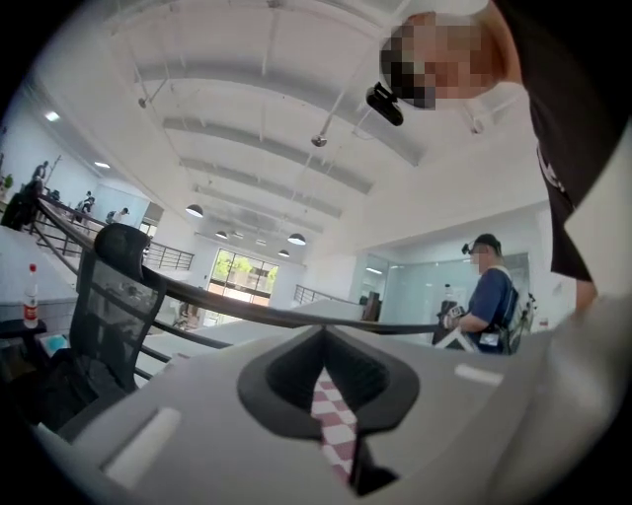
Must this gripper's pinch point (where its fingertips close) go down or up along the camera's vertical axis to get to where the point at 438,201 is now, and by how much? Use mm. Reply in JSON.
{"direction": "up", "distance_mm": 795}

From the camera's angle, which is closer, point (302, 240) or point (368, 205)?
point (368, 205)

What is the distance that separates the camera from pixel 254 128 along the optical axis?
2.255 meters

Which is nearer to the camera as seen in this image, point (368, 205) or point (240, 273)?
point (368, 205)

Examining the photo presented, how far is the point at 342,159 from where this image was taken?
2.709 meters

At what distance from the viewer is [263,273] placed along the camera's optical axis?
556.1 centimetres

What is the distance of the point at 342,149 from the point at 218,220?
542.4 cm

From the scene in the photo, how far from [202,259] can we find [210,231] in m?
1.238

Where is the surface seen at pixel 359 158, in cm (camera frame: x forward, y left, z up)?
(256.6, -77.5, 184.5)

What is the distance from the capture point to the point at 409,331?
3.020 ft

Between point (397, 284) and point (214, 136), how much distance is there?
230.40 inches

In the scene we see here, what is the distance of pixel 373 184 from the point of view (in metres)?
3.214

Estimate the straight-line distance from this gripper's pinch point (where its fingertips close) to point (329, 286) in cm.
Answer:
439.8

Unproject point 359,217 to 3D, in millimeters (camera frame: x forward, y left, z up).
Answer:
(3643, -1008, 899)

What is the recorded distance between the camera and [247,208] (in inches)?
186.24

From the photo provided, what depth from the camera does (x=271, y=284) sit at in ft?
18.314

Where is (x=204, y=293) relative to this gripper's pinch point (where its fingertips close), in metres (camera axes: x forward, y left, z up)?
(0.430, 0.504, -0.121)

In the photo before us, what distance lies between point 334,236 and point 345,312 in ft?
9.393

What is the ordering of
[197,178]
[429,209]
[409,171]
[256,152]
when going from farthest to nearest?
1. [197,178]
2. [256,152]
3. [409,171]
4. [429,209]

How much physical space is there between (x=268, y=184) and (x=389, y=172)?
314.0cm

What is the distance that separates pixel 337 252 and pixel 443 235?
2.815 meters

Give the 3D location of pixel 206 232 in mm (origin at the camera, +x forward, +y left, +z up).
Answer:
(5215, 4605, 848)

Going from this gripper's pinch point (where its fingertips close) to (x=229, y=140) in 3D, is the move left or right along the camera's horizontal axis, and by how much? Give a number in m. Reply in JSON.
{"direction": "left", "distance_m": 1.849}

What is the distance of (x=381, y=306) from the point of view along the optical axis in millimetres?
3995

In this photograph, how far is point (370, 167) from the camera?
106.84 inches

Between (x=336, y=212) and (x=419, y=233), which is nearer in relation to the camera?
(x=419, y=233)

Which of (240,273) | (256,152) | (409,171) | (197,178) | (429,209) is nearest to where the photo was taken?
(429,209)
